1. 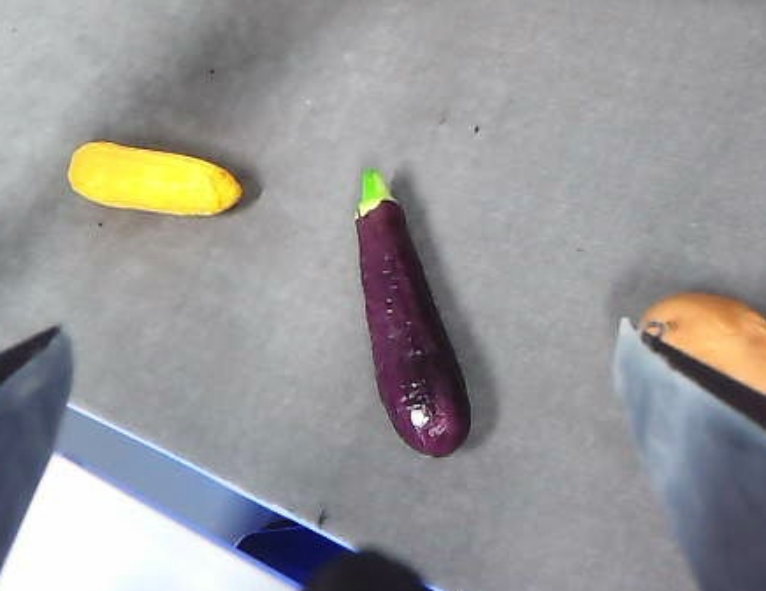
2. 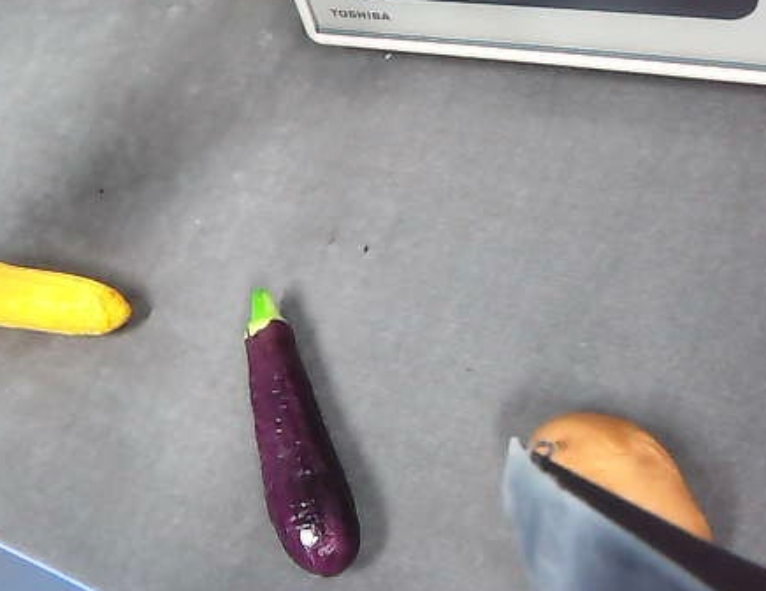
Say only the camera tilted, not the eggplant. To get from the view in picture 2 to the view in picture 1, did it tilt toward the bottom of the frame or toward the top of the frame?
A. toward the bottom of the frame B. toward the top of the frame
A.
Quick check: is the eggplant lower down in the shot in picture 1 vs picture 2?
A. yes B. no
B.
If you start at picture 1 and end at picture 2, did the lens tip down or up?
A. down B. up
B.
